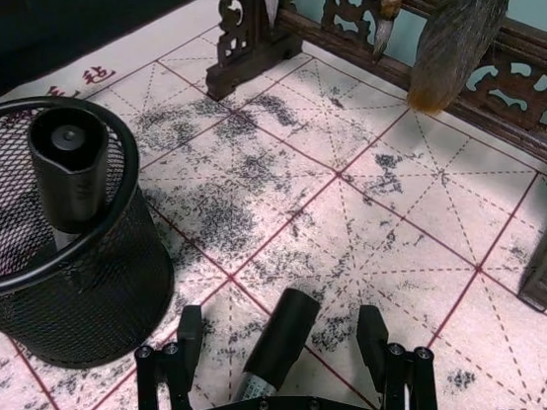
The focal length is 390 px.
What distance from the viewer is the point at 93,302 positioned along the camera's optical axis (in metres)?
0.148

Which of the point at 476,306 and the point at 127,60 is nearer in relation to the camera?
the point at 476,306

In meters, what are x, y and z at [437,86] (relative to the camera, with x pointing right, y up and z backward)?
(0.082, 0.059, -0.195)

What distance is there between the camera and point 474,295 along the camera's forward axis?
214 mm

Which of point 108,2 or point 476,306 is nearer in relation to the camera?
point 476,306

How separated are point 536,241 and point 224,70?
23.7 cm

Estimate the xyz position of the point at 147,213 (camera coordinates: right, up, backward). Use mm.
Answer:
(-57, -4, -173)

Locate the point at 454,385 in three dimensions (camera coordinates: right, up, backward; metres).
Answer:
(0.086, -0.086, -0.188)

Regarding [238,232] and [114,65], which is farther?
[114,65]

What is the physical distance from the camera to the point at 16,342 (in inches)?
7.58

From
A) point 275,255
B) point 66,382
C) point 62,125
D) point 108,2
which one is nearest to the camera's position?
point 62,125

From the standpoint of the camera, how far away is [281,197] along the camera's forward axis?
0.249 meters

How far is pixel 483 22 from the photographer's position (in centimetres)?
16.5

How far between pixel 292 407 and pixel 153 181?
18.5 cm

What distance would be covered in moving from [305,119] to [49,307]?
214 millimetres

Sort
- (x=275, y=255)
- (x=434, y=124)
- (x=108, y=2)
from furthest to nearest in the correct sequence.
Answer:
(x=108, y=2)
(x=434, y=124)
(x=275, y=255)

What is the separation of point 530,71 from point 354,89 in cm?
14.3

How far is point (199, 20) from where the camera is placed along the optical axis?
1.218 feet

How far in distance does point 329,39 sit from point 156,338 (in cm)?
21.0

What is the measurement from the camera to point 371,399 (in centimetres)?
18.4

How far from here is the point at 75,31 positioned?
1.177 feet

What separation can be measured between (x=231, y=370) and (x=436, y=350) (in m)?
0.102

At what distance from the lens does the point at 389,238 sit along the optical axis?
0.233 m
